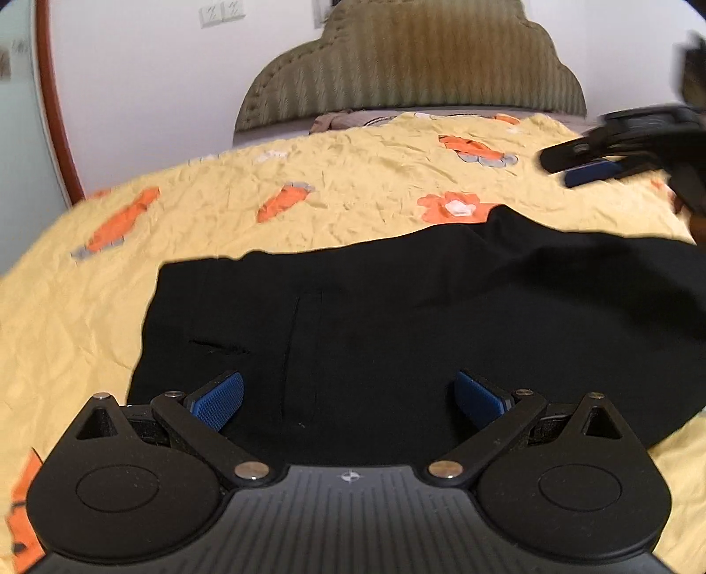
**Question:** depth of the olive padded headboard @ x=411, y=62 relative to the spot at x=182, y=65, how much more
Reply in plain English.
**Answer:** Subtracting the depth of the spot at x=182, y=65 from that of the olive padded headboard @ x=411, y=62 gives 24 cm.

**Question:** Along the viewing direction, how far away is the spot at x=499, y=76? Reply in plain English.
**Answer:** The estimated depth of the spot at x=499, y=76 from the camera is 131 cm.

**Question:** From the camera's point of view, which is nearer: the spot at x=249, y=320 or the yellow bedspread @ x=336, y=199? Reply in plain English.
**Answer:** Of the two, the spot at x=249, y=320 and the yellow bedspread @ x=336, y=199, the one nearest the camera is the spot at x=249, y=320.

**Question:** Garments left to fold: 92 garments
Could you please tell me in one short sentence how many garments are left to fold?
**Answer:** There are 92 garments left to fold.

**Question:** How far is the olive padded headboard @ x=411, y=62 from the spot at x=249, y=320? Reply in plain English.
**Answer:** The estimated distance from the spot at x=249, y=320 to the olive padded headboard @ x=411, y=62 is 146 cm.

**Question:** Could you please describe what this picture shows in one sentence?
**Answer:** A gripper with open jaws is in front of a black garment lying on a bed with a patterned yellow bedspread and a padded headboard, and part of another gripper is visible at the right.

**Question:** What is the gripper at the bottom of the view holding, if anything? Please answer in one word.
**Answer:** Nothing

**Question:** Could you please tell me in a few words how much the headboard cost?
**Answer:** I can't tell from a photo.

